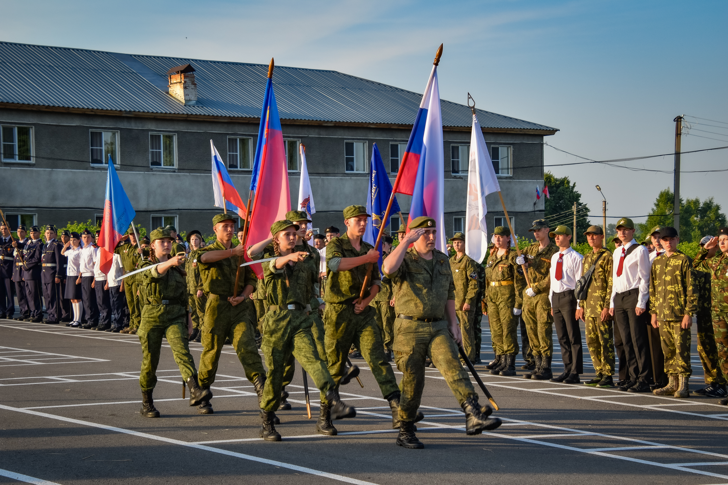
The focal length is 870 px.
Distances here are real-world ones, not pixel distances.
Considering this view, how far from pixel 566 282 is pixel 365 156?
28513 mm

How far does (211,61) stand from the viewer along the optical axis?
4288 centimetres

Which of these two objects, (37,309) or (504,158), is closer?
(37,309)

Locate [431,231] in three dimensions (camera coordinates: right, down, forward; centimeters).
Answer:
(62, -10, 788)

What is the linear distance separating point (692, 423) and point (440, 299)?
10.7 ft

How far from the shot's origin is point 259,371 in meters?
9.45

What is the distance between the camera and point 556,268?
12258 millimetres

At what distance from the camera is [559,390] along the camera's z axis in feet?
36.8

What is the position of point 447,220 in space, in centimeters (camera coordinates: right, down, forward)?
(408, -106, 4262)

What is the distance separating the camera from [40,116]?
108 ft

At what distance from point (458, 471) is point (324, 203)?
33023 millimetres

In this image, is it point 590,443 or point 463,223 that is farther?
point 463,223

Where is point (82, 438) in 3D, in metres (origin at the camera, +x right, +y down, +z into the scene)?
(-2.54, 1.78, 7.87)

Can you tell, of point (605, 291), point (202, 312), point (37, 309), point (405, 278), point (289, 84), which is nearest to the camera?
point (405, 278)

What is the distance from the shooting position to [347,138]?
39.5 m

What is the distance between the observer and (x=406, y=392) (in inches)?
302

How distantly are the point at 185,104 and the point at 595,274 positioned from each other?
27575mm

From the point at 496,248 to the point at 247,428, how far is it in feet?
21.0

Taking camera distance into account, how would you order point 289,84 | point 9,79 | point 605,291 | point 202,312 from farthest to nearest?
point 289,84 → point 9,79 → point 202,312 → point 605,291

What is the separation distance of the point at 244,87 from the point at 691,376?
30.9 meters

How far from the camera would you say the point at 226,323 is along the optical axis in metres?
9.45

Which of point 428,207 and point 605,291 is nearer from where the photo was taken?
point 428,207

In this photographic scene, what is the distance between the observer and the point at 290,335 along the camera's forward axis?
8.05 metres
